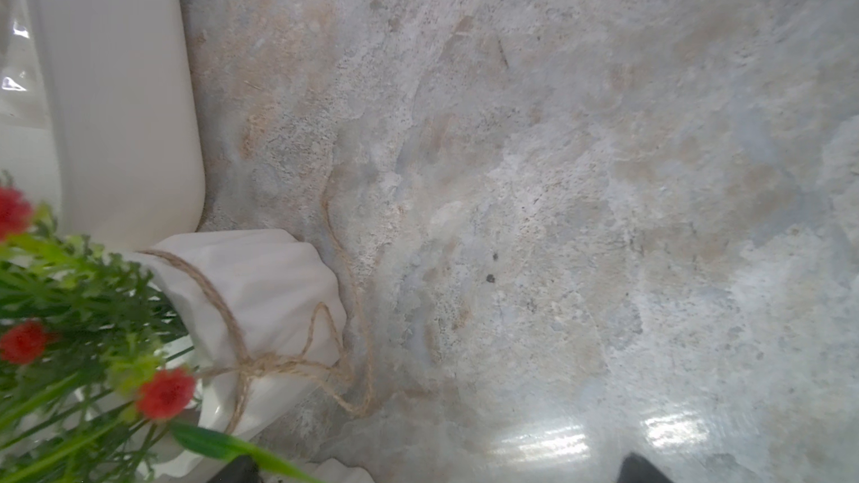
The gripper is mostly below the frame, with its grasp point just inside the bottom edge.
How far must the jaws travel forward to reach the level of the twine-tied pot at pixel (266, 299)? 7.9 centimetres
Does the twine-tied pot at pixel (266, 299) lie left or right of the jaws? left
